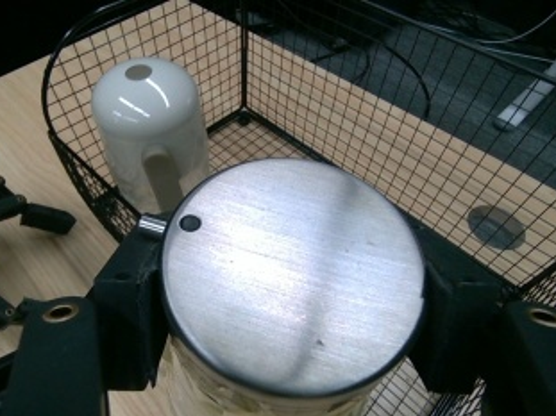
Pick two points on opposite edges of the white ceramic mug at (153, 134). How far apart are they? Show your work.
True size ≈ 5.5 cm
Edge pixels: (104, 144), (204, 124)
Size in the image = √((204 - 104)² + (144 - 124)²) = 102 px
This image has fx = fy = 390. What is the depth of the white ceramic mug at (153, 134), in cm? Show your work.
Distance = focal length · true size / size in the image = 390 · 5.5 / 102 = 21.0 cm
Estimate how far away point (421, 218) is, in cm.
35.4
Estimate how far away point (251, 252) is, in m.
0.073
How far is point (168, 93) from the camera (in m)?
0.197
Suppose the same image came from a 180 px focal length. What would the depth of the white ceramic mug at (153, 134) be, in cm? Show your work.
Distance = focal length · true size / size in the image = 180 · 5.5 / 102 = 9.7 cm
